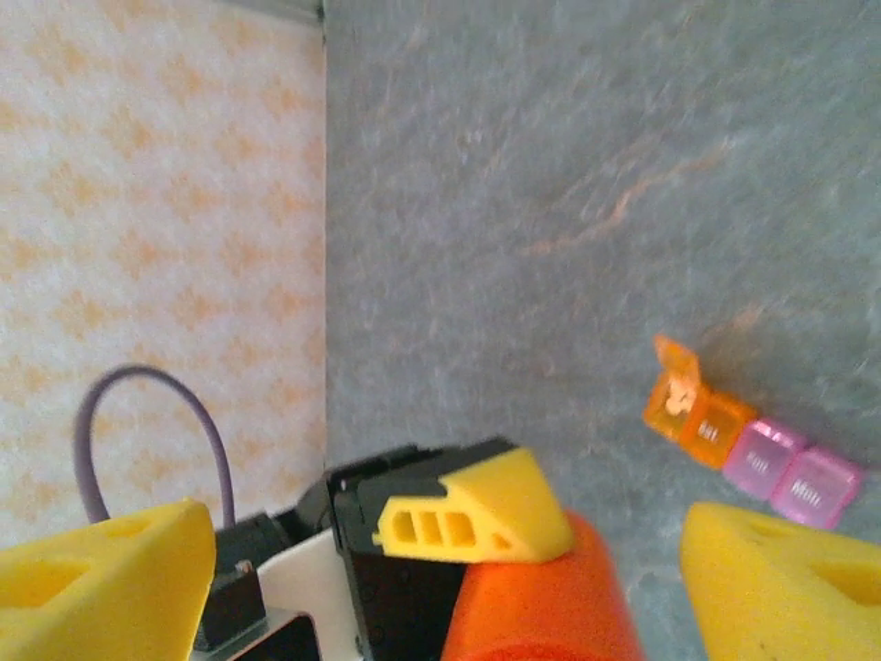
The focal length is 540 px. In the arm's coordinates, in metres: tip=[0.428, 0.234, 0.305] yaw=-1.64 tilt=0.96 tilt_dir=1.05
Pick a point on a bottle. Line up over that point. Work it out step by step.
Bottle: pixel (551, 606)
Going straight down, the gripper lands: right of the picture
Error right in the picture ≈ -0.007 m
Error up in the picture ≈ -0.032 m
Picture right, in the arm's axes = (cos(yaw), sin(yaw)) = (cos(-1.64), sin(-1.64)) = (-0.069, -0.998)
Picture up, in the arm's axes = (-sin(yaw), cos(yaw)) = (0.998, -0.069)
Move = error right * picture right + error up * picture up = -0.007 * (-0.069, -0.998) + (-0.032) * (0.998, -0.069) = (-0.031, 0.009) m
Target = tip + move = (0.428, 0.234) + (-0.031, 0.009) = (0.397, 0.243) m
Distance to move = sqrt((-0.031)^2 + 0.009^2) = 0.032 m
Already lined up (within 0.02 m)? 0.032 >= 0.02, so no
